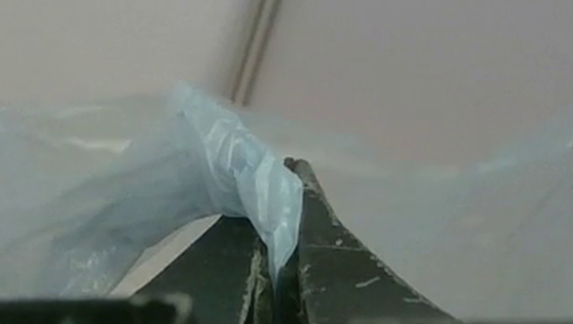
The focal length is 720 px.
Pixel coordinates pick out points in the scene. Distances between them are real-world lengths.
How distant is the spot at pixel (525, 17) from the spot at pixel (281, 194)?
31.1in

Compared to the spot at pixel (380, 288), how much farther from the lens is the spot at pixel (253, 172)?
1.1in

Determine the distance from the spot at pixel (316, 75) to the spot at pixel (253, 172).
35.7in

Need depth of the spot at pixel (525, 17) from the camera.
33.0in

Estimate how far from the lens the spot at pixel (233, 201) is.
4.6in

The spot at pixel (136, 44) and the spot at pixel (316, 75): which of them is farther from the lens?
the spot at pixel (316, 75)

I'm wondering how far the spot at pixel (380, 288) is from the spot at pixel (136, 44).
31.9in

